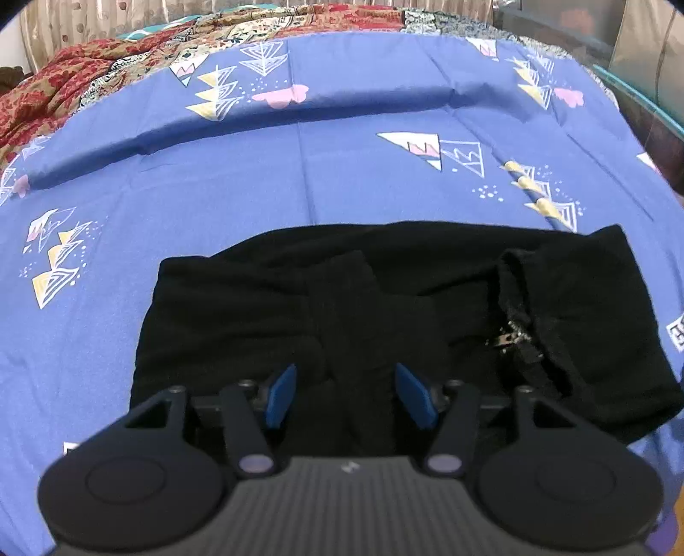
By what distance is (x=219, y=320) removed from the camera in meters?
0.19

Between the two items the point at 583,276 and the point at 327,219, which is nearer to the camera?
the point at 583,276

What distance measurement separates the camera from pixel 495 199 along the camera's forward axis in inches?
12.17

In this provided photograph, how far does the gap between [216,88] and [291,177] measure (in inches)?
9.52

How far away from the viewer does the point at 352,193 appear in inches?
12.39

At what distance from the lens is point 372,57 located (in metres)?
0.42

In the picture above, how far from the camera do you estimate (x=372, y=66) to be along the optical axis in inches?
16.27

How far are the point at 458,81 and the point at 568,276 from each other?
402 millimetres

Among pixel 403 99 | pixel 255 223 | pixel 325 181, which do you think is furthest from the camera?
pixel 403 99

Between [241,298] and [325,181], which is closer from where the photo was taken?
[241,298]

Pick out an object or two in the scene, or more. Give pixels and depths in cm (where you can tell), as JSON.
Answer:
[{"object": "metal zipper", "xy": [513, 336], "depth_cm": 18.2}, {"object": "red patterned quilt", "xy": [64, 81]}]

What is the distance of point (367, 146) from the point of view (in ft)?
1.22

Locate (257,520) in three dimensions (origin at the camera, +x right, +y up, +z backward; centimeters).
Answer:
(-1.6, -4.0, -4.4)

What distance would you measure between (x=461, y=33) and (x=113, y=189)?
72.2cm

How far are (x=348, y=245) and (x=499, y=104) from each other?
0.46 metres

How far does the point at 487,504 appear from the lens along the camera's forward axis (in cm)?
4.6

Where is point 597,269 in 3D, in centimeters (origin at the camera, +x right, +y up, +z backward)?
(20.9, 1.9, -20.9)

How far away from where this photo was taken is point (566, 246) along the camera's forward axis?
0.714ft
